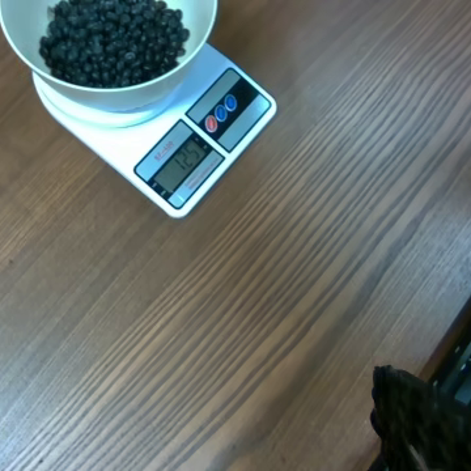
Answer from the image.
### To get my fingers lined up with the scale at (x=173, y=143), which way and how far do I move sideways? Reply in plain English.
The lateral move that lines the hand up with the scale at (x=173, y=143) is 1.0 cm to the left.

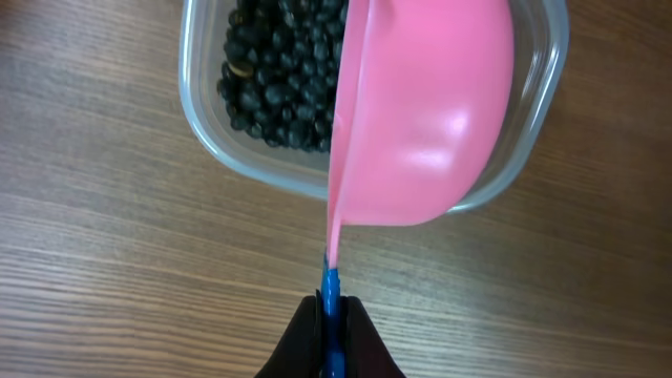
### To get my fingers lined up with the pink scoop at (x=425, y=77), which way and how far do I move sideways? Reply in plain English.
The lateral move that lines the hand up with the pink scoop at (x=425, y=77) is 2.2 cm to the right.

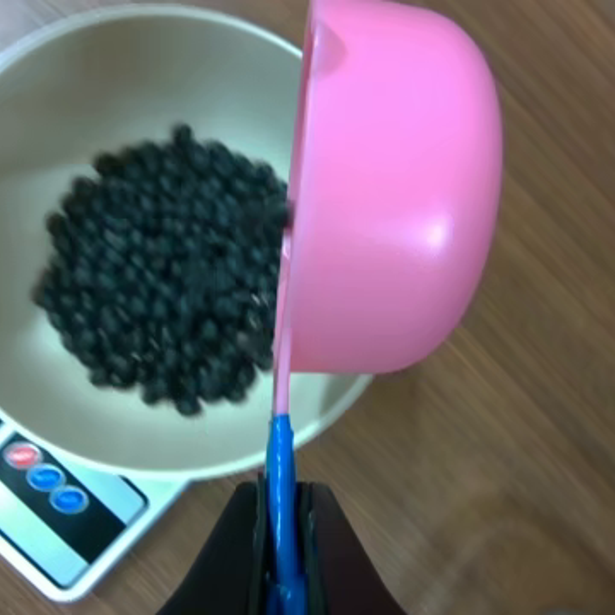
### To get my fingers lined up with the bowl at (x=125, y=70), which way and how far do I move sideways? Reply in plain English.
The lateral move that lines the hand up with the bowl at (x=125, y=70) is 6.4 cm to the left.

